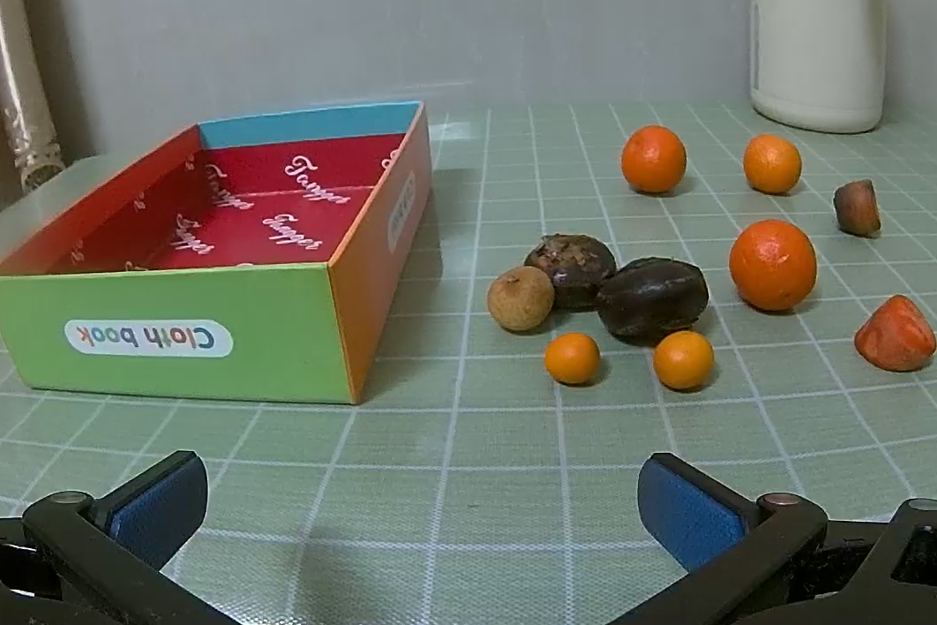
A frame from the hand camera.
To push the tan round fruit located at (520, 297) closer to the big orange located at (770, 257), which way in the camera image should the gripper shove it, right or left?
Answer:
right
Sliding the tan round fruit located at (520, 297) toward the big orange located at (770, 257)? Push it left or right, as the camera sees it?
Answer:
right
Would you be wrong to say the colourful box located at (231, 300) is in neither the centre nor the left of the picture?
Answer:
yes
